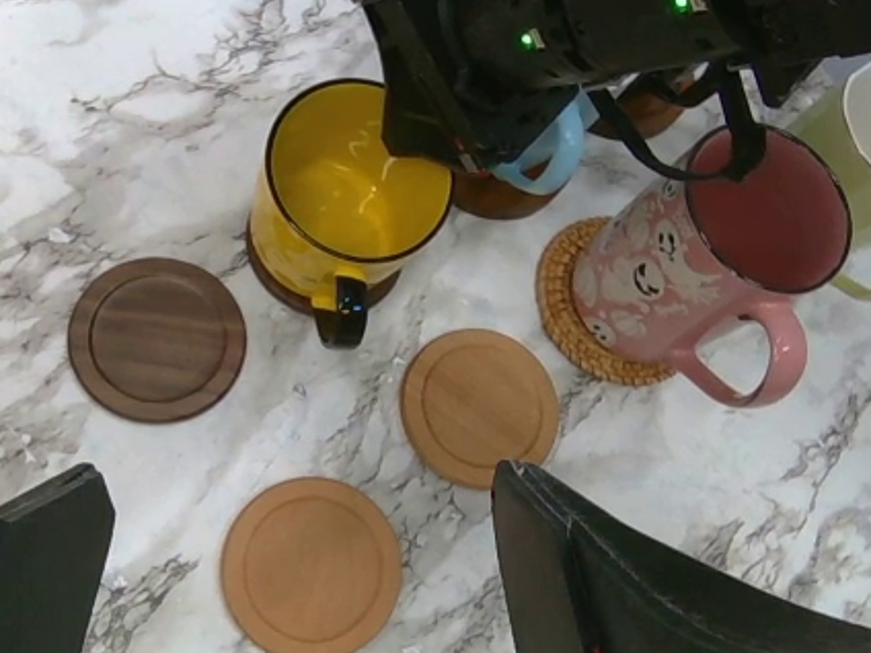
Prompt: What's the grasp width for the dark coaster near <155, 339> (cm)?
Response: 8.9cm

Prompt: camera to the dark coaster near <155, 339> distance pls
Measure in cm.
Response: 41.4cm

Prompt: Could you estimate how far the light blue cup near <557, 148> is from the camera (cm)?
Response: 37.8cm

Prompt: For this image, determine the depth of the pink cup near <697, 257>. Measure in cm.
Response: 36.1cm

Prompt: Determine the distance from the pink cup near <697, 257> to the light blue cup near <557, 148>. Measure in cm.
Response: 8.1cm

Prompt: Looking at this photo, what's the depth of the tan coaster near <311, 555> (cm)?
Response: 40.0cm

